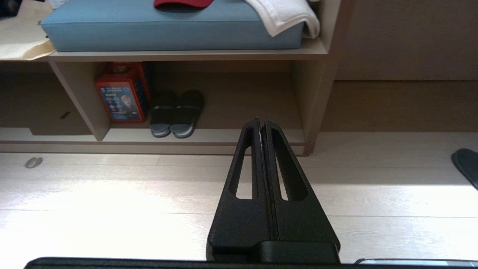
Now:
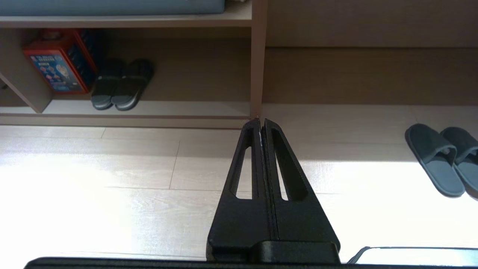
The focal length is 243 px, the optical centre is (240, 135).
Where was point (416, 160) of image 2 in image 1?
[468, 183]
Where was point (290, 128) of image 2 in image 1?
[340, 154]
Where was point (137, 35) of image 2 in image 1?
[183, 70]
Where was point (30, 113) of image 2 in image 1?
[90, 141]
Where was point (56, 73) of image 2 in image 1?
[120, 103]
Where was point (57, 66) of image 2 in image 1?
[123, 97]
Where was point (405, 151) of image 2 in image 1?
[456, 175]
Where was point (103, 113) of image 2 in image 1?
[162, 140]
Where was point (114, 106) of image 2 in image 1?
[172, 134]
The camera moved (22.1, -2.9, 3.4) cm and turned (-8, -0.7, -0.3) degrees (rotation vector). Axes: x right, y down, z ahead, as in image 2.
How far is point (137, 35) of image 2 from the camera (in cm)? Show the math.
Match in image 1: (183, 70)
Lens distortion: small
Corrected for the turn = (183, 70) rotated by (8, 0.7, 0.3) degrees = (184, 32)
Parallax in x = 184 - 137 = 47 px
Pixels from centre = 184 - 240 = -56 px
Depth = (focal length · move right - pixels from centre · move ahead) / parallax = (243 · 22.1 - (-56) · 3.4) / 47 = (5370.3 - (-190.4)) / 47 = 5560.7 / 47 = 118.3 cm
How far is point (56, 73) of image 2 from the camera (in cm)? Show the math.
Match in image 1: (120, 103)
Lens distortion: small
Corrected for the turn = (120, 103) rotated by (8, 0.7, 0.3) degrees = (121, 67)
Parallax in x = 121 - 56 = 65 px
Pixels from centre = 121 - 240 = -119 px
Depth = (focal length · move right - pixels from centre · move ahead) / parallax = (243 · 22.1 - (-119) · 3.4) / 65 = (5370.3 - (-404.6)) / 65 = 5774.9 / 65 = 88.8 cm
